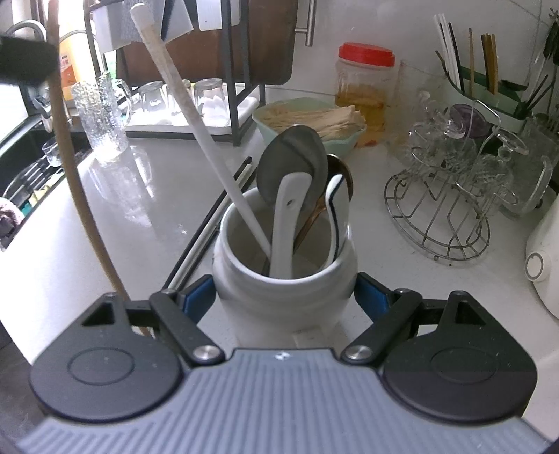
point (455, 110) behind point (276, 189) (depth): 13.9 cm
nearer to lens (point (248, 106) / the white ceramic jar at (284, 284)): the white ceramic jar at (284, 284)
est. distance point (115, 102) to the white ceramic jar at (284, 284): 45.9 cm
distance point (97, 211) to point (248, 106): 33.1 cm
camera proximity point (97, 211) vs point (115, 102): point (97, 211)
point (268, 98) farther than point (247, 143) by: 9.6 cm
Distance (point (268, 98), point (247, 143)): 16.2 cm
